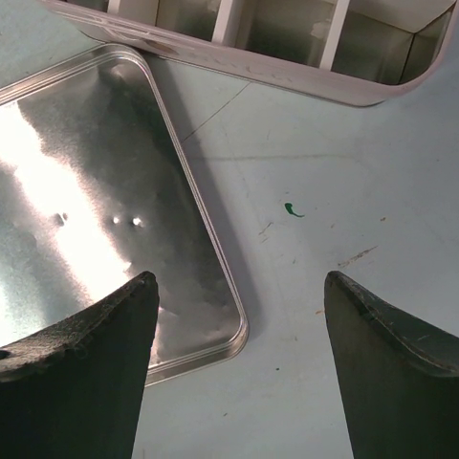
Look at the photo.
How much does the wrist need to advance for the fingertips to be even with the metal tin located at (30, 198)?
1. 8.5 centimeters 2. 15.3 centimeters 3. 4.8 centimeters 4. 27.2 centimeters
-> 1
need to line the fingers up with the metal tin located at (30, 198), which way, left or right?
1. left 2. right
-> 1
